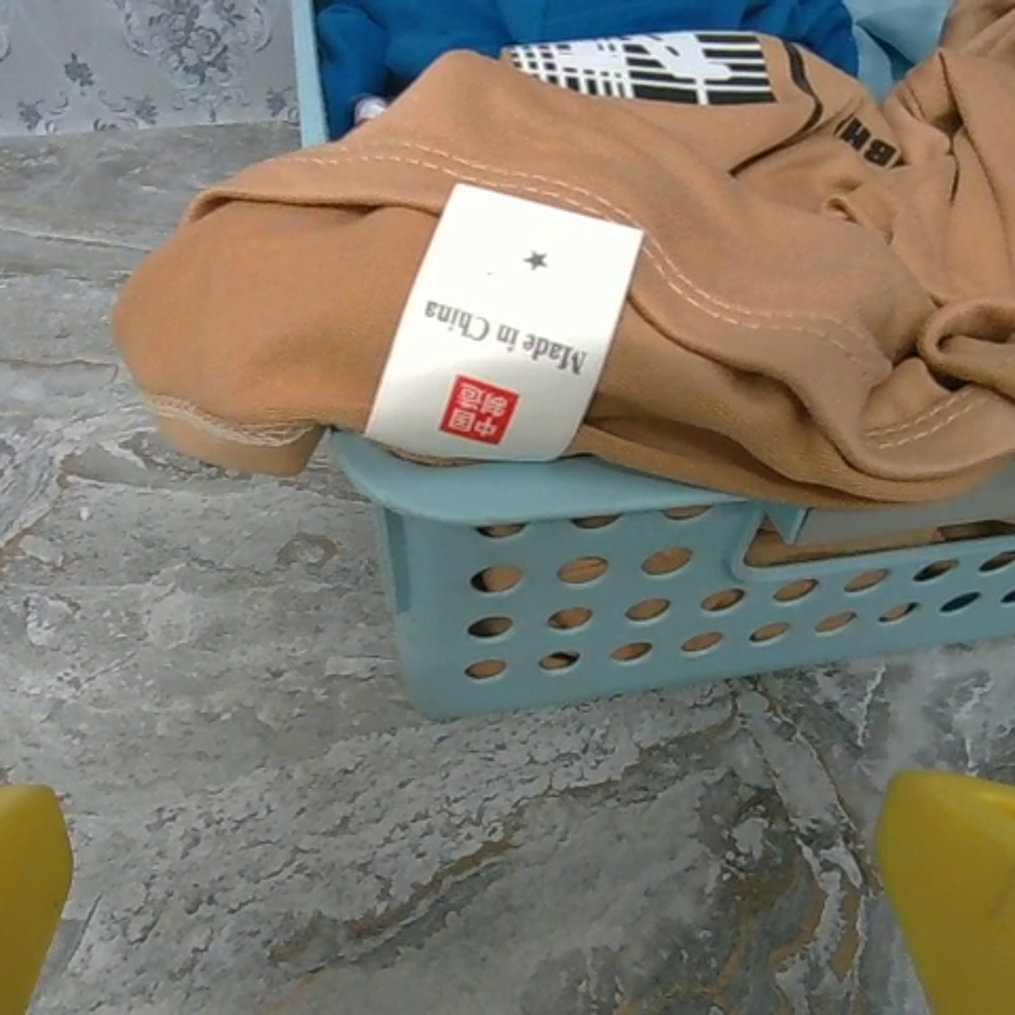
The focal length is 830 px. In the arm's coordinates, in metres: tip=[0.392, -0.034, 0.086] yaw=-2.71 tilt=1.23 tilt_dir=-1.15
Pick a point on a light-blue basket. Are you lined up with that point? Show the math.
Light-blue basket: pixel (631, 591)
Spot straight below the gripper: (464, 995)
Error right in the image ≈ 0.029 m
Error up in the image ≈ 0.051 m
Image right, in the arm's axes = (cos(yaw), sin(yaw)) = (cos(-2.71), sin(-2.71)) = (-0.908, -0.418)
Image up, in the arm's axes = (-sin(yaw), cos(yaw)) = (0.418, -0.908)
Move = error right × image right + error up × image up = 0.029 × (-0.908, -0.418) + 0.051 × (0.418, -0.908) = (-0.005, -0.058) m
New position = tip + move = (0.392, -0.034) + (-0.005, -0.058) = (0.387, -0.092) m
Distance to move = √((-0.005)² + (-0.058)²) = 0.058 m
Lined up (within 0.02 m)? 0.058 ≥ 0.02, so no
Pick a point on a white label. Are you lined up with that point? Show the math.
White label: pixel (502, 318)
Spot straight below the gripper: (464, 995)
Error right in the image ≈ 0.003 m
Error up in the image ≈ 0.046 m
Image right, in the arm's axes = (cos(yaw), sin(yaw)) = (cos(-2.71), sin(-2.71)) = (-0.908, -0.418)
Image up, in the arm's axes = (-sin(yaw), cos(yaw)) = (0.418, -0.908)
Move = error right × image right + error up × image up = 0.003 × (-0.908, -0.418) + 0.046 × (0.418, -0.908) = (0.017, -0.043) m
New position = tip + move = (0.392, -0.034) + (0.017, -0.043) = (0.409, -0.077) m
Distance to move = √(0.017² + (-0.043)²) = 0.046 m
Lined up (within 0.02 m)? 0.046 ≥ 0.02, so no
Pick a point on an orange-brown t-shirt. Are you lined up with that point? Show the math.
Orange-brown t-shirt: pixel (736, 254)
Spot straight below the gripper: (464, 995)
Error right in the image ≈ 0.039 m
Error up in the image ≈ 0.067 m
Image right, in the arm's axes = (cos(yaw), sin(yaw)) = (cos(-2.71), sin(-2.71)) = (-0.908, -0.418)
Image up, in the arm's axes = (-sin(yaw), cos(yaw)) = (0.418, -0.908)
Move = error right × image right + error up × image up = 0.039 × (-0.908, -0.418) + 0.067 × (0.418, -0.908) = (-0.007, -0.077) m
New position = tip + move = (0.392, -0.034) + (-0.007, -0.077) = (0.385, -0.111) m
Distance to move = √((-0.007)² + (-0.077)²) = 0.077 m
Lined up (within 0.02 m)? 0.077 ≥ 0.02, so no
